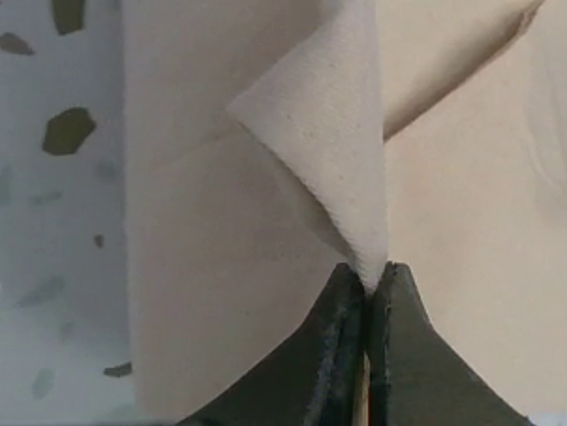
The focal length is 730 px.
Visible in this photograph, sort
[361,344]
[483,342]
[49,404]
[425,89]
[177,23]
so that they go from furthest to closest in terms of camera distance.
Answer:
[483,342]
[425,89]
[49,404]
[177,23]
[361,344]

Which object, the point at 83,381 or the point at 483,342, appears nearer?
the point at 83,381

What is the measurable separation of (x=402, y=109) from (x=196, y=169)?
11.3 cm

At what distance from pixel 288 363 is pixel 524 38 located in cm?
29.3

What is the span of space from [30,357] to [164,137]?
0.09 metres

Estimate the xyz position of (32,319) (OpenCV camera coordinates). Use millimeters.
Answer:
(-86, 36, 278)

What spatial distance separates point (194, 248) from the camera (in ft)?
0.86

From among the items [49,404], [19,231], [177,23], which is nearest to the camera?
[177,23]

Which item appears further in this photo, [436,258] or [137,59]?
[436,258]

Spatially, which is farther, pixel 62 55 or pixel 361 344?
pixel 62 55

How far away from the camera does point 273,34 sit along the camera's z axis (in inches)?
9.04

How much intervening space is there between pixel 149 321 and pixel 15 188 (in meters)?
0.06

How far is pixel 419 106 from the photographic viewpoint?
1.074 ft

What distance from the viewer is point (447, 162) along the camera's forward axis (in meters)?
0.34

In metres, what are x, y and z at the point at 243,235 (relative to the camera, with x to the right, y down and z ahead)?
(-0.013, 0.007, 0.260)

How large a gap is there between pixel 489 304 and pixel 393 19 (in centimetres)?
16.4

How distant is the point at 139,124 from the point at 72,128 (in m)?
0.02

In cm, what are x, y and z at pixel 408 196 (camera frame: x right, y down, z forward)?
(5.6, -0.8, 32.6)

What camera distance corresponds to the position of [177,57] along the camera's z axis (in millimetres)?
246

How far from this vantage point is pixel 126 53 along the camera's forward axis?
0.835 feet

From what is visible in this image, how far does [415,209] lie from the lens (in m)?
0.33

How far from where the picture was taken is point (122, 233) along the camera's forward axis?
0.929 feet

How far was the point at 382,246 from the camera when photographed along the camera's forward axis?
0.458 ft
